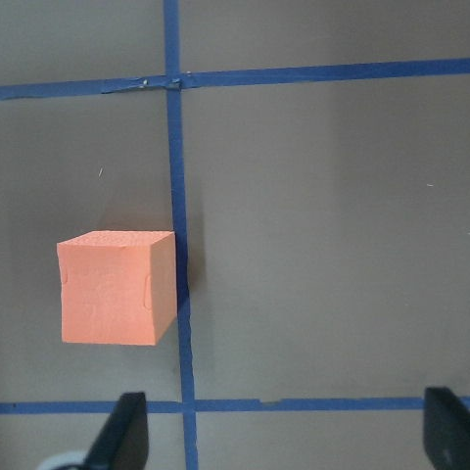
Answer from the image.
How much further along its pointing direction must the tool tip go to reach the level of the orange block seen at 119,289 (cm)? around 11.1 centimetres
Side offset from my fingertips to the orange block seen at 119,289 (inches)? 3.5 inches left
